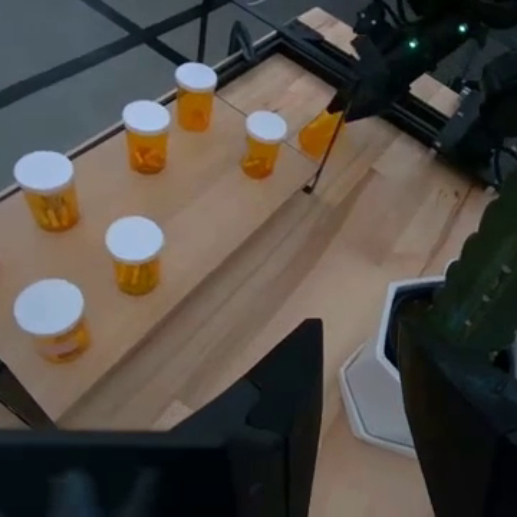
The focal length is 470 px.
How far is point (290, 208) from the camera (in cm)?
59.8
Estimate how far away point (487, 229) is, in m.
0.301
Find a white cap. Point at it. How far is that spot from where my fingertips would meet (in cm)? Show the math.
Where the fingertips would meet: at (368, 344), depth ≈ 11.0 cm
White cap: at (135, 239), depth ≈ 38.5 cm
Ahead = object depth − fingertip depth = 38.5 − 11.0 = 27.5 cm
Right of the fingertips ≈ -16.7 cm
Down from the fingertips ≈ -3.9 cm
Distance = √(ahead² + right² + down²) = √(27.5² + (-16.7)² + (-3.9)²) = 32.4 cm
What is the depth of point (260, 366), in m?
0.078
